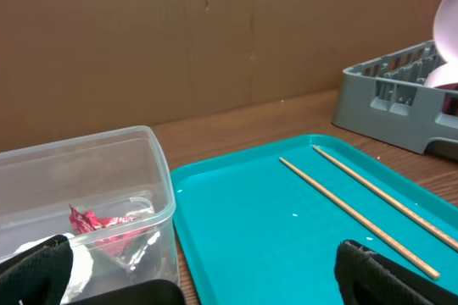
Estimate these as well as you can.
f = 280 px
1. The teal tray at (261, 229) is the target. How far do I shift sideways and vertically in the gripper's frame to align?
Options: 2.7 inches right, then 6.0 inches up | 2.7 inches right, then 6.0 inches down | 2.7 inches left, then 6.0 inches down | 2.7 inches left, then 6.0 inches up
2.7 inches right, then 6.0 inches down
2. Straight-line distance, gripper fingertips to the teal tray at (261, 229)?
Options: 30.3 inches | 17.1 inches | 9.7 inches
9.7 inches
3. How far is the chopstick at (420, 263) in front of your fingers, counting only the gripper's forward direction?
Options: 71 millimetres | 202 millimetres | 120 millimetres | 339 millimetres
120 millimetres
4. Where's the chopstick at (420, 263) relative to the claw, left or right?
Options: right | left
right
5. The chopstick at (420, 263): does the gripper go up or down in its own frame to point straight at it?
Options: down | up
down
